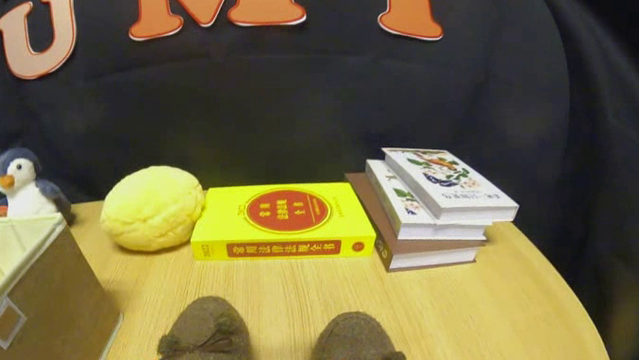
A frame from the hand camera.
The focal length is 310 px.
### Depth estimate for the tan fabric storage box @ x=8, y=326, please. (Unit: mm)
108 mm.

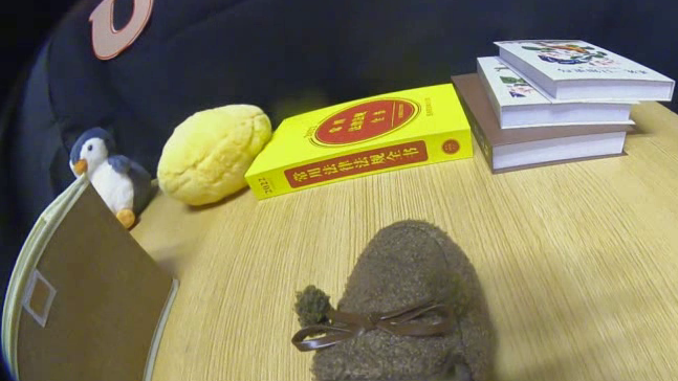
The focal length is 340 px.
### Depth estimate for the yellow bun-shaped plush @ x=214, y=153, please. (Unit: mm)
410 mm.

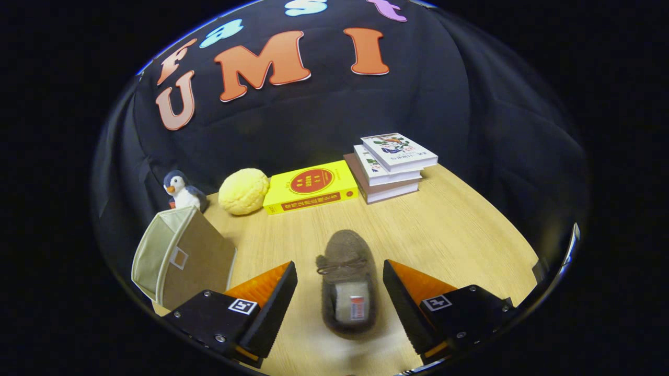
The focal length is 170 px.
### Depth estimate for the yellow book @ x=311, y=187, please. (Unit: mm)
467 mm.

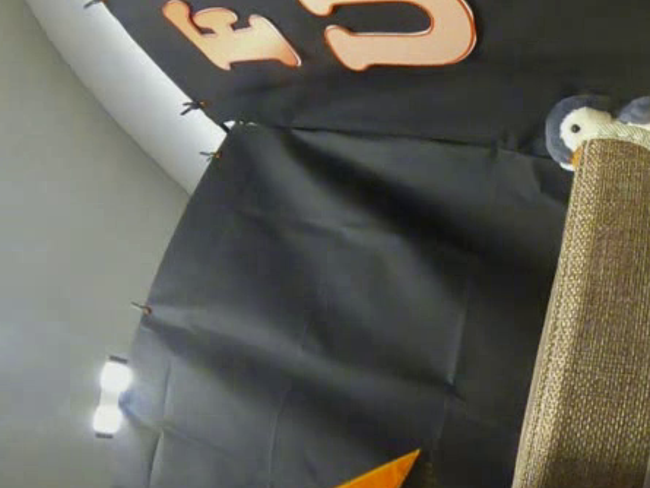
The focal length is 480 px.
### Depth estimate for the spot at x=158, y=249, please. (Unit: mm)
2833 mm.

